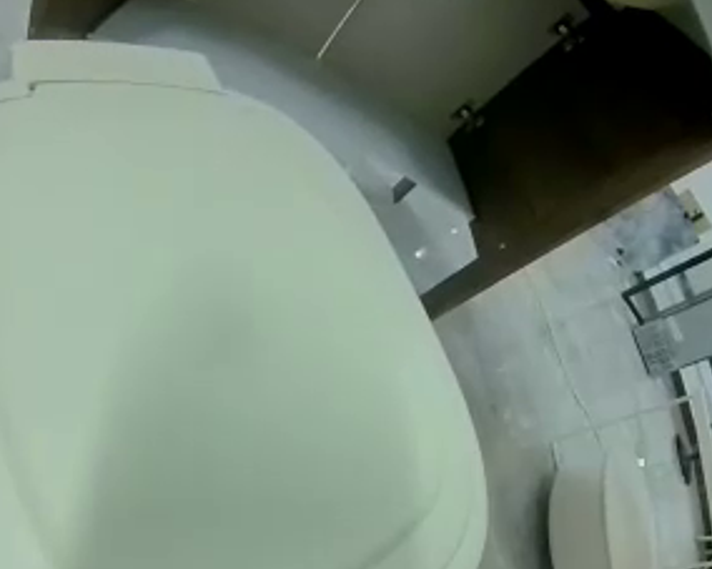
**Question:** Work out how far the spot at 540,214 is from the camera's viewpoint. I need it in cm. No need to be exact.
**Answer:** 68 cm

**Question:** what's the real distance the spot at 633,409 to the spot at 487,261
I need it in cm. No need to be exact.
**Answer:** 168 cm

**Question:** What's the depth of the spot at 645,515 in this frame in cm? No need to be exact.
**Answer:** 76 cm

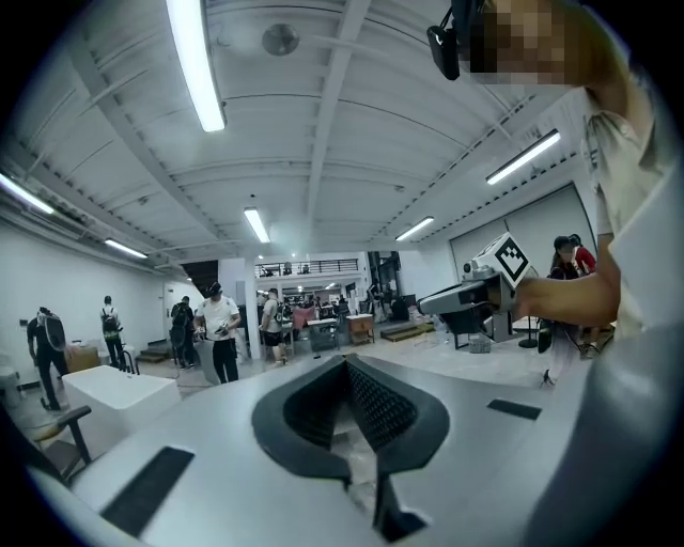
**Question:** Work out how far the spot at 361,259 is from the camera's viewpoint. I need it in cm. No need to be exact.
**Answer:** 530 cm

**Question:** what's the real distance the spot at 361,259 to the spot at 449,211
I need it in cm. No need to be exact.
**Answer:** 297 cm

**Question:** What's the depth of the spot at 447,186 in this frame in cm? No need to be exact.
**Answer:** 198 cm

